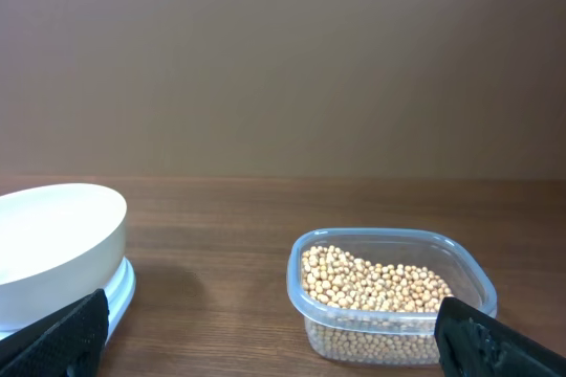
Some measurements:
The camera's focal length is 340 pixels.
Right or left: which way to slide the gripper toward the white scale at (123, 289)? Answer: left
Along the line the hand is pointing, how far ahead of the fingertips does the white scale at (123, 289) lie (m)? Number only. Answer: 0.187
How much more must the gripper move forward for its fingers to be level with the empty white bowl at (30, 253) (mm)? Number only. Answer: 218
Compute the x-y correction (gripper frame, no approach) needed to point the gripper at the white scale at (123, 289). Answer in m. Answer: left 0.148, then down 0.157
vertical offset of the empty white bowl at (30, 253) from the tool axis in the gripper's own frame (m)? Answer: down 0.138
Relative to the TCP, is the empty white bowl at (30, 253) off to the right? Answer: No
